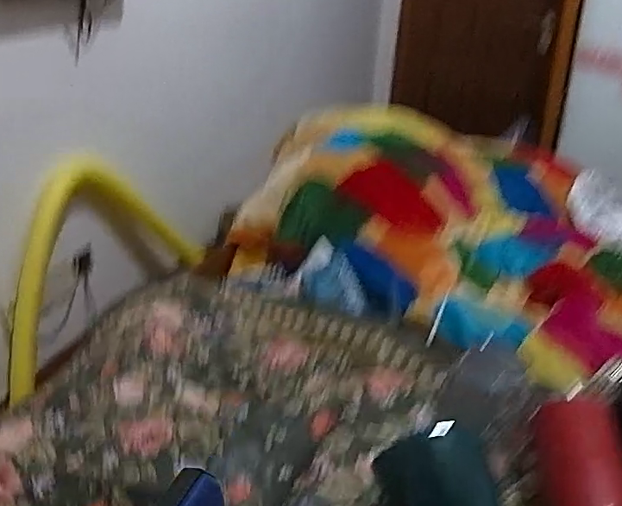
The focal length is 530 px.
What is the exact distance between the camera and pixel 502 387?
309mm

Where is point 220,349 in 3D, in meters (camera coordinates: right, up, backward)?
(-0.109, -0.109, -0.615)

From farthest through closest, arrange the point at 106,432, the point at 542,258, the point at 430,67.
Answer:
the point at 430,67
the point at 542,258
the point at 106,432

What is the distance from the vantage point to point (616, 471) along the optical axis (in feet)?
0.842

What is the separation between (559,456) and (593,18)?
2.015m

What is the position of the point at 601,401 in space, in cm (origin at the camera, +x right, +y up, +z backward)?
(19.3, -9.8, -30.8)

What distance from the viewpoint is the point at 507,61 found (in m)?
2.472

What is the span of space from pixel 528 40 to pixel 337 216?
2.163m

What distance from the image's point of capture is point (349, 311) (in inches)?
25.06

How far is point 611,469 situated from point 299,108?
2.092 metres

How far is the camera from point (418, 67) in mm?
2721

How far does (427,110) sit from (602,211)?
6.477ft

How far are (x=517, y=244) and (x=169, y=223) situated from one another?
3.627 feet

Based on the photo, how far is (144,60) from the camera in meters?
1.344

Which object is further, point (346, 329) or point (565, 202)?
point (565, 202)

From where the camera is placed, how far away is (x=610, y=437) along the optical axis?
280mm

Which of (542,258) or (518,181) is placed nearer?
(542,258)

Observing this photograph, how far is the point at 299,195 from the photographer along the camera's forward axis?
2.787 ft

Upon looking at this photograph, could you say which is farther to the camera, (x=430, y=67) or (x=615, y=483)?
(x=430, y=67)

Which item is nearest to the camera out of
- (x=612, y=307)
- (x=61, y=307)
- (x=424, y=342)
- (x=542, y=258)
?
(x=424, y=342)

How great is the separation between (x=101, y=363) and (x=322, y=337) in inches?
10.18

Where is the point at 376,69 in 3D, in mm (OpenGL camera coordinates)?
(321, 1024, -2830)

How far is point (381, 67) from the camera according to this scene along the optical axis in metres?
2.818
